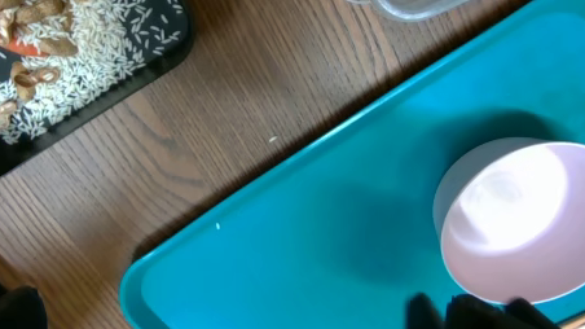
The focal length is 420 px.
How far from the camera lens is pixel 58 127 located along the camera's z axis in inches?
11.26

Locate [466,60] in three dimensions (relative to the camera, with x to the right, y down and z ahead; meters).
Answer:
(0.115, -0.070, 0.295)

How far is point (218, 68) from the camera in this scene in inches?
11.19

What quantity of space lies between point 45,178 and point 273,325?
0.22 metres

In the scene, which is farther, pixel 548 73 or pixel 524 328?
pixel 548 73

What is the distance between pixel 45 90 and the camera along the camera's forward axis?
0.900 ft

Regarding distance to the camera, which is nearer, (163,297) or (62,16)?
(62,16)

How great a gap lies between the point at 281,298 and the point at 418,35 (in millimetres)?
229

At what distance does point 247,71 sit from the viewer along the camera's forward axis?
11.29 inches

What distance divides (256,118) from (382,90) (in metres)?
0.09

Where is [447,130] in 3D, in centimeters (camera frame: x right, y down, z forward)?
(10.9, -2.5, 31.3)

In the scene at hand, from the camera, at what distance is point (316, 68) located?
290mm

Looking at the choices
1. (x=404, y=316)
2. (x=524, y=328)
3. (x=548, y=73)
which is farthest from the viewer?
(x=404, y=316)

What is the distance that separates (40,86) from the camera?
0.894 feet

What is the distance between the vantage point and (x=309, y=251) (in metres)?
0.34

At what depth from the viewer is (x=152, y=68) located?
27.6 centimetres

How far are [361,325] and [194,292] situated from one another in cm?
14.7

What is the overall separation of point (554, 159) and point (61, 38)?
0.34 metres

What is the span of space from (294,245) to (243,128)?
104mm

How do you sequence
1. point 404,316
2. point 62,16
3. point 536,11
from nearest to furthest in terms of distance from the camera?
point 62,16 < point 536,11 < point 404,316

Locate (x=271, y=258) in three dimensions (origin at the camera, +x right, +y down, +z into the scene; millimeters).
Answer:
(-18, 76, 340)

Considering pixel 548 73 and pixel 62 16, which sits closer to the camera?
pixel 62 16

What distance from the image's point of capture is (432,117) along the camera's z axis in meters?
0.31
